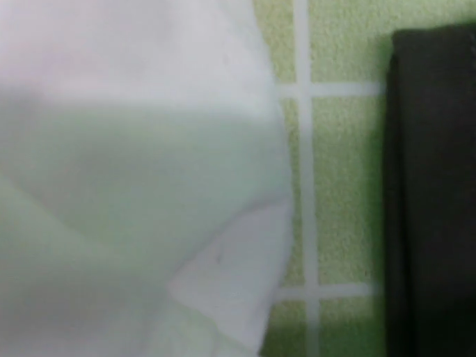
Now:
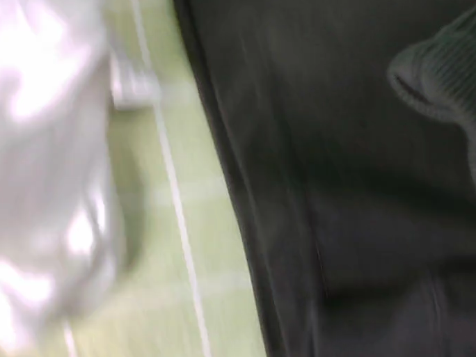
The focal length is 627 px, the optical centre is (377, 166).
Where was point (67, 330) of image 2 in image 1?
out of view
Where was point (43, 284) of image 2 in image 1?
out of view
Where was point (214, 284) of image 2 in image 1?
out of view
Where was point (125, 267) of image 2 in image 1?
out of view
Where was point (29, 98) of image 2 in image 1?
out of view
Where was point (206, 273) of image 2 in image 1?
out of view
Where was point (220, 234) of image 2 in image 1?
out of view
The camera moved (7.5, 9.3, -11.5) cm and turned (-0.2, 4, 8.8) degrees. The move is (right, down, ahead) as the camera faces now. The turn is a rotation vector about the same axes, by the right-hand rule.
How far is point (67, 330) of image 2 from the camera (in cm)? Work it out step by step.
Same point in image 1: out of view, so can't triangulate
Depth by eye ≈ 23.1 cm
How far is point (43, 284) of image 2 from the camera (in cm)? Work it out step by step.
Same point in image 1: out of view, so can't triangulate
Depth by eye ≈ 20.3 cm
